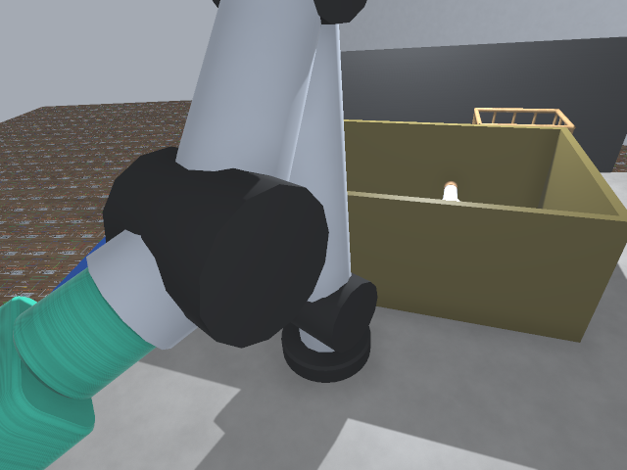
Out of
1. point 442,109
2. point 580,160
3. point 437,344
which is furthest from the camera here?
point 442,109

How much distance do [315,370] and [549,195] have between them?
0.632 m

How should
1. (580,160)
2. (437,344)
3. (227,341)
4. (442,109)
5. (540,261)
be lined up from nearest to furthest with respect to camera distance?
1. (227,341)
2. (540,261)
3. (437,344)
4. (580,160)
5. (442,109)

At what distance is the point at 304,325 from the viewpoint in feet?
1.734

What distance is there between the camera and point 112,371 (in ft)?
0.769

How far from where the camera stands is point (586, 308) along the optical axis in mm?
563

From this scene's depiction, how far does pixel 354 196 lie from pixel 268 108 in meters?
0.343

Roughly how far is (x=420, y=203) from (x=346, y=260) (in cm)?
15.4

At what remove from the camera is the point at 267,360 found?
1.968 ft

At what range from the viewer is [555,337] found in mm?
605

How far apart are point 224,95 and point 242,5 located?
0.237ft

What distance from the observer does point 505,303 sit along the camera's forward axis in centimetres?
60.1

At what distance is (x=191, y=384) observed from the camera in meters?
0.571

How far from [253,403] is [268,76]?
1.475 ft

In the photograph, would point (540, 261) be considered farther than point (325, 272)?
Yes

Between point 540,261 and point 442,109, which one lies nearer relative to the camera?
point 540,261

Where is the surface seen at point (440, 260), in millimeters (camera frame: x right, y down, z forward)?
(200, 41, 597)

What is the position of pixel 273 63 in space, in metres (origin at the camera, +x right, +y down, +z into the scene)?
(-0.027, -0.118, 0.260)

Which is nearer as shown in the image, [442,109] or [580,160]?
[580,160]

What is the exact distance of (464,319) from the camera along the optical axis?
0.643 meters

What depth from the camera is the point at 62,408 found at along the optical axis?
217 mm

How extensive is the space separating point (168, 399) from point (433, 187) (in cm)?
73.5

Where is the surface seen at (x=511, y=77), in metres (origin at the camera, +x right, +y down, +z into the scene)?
(0.653, -0.518, 1.248)
